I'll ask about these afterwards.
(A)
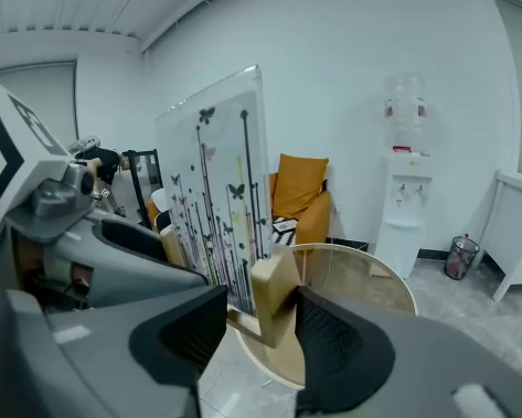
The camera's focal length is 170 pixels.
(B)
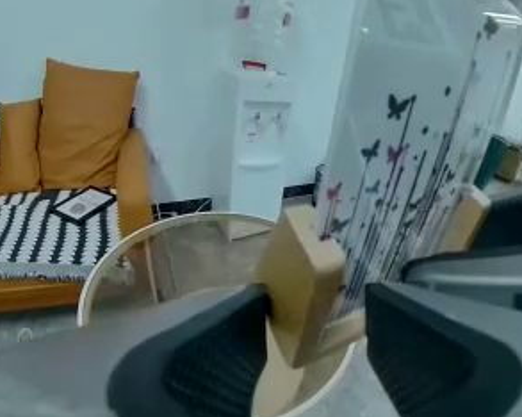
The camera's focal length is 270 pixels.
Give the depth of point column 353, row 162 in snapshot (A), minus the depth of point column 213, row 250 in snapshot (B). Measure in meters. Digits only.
0.22
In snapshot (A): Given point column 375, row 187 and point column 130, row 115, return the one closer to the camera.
point column 375, row 187
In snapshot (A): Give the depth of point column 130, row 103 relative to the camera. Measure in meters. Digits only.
1.72
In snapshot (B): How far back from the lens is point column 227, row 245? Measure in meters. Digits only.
0.86
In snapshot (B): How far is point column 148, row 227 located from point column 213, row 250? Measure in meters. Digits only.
0.21
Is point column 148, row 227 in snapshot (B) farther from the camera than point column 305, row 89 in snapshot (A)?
no
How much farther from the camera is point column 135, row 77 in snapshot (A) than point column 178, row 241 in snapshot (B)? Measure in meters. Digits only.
0.84
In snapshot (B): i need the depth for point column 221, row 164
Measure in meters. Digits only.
1.32
